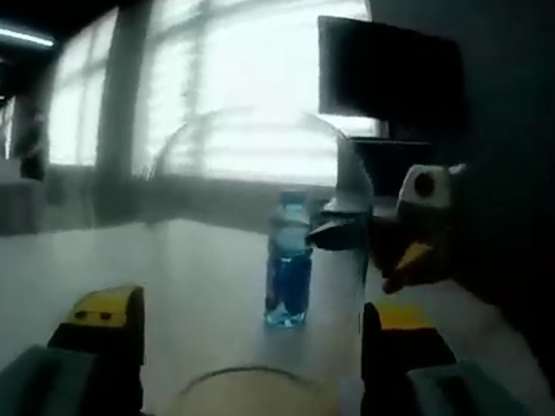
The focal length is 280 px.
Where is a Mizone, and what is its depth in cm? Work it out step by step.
Location: (288, 265)
Endpoints: (268, 258), (311, 259)
Apparent span = √((311 − 268)² + (259 − 258)²) = 43 px
True span ≈ 6.3 cm
Depth = focal length × true span / apparent span = 280 × 6.3 / 43 = 41.0 cm
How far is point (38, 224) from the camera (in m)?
0.76
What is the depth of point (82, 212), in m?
1.90
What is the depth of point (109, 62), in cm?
238.1
